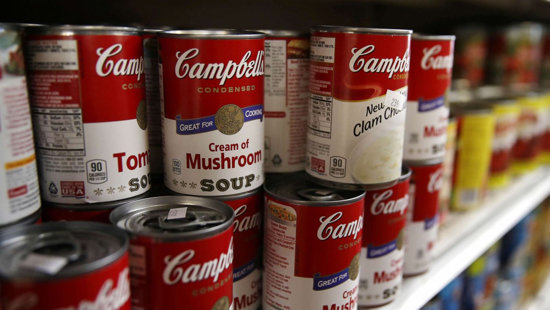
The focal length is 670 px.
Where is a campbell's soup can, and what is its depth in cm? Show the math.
Pixel: (89, 113)
Edges: (79, 27), (99, 200)
Apparent span = √((99 - 79)² + (200 - 27)²) = 174 px
Actual span ≈ 9.4 cm
Depth = focal length × actual span / apparent span = 670 × 9.4 / 174 = 36.2 cm
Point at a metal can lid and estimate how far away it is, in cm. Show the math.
Pixel: (173, 229)
Edges: (109, 218), (233, 217)
Apparent span = √((233 - 109)² + (218 - 217)²) = 124 px
Actual span ≈ 6.8 cm
Depth = focal length × actual span / apparent span = 670 × 6.8 / 124 = 36.7 cm
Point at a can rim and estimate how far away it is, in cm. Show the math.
Pixel: (166, 203)
Edges: (109, 215), (234, 217)
Apparent span = √((234 - 109)² + (217 - 215)²) = 125 px
Actual span ≈ 7.0 cm
Depth = focal length × actual span / apparent span = 670 × 7.0 / 125 = 37.5 cm
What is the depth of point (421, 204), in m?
0.503
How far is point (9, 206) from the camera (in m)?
0.338
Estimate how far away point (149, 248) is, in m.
0.339
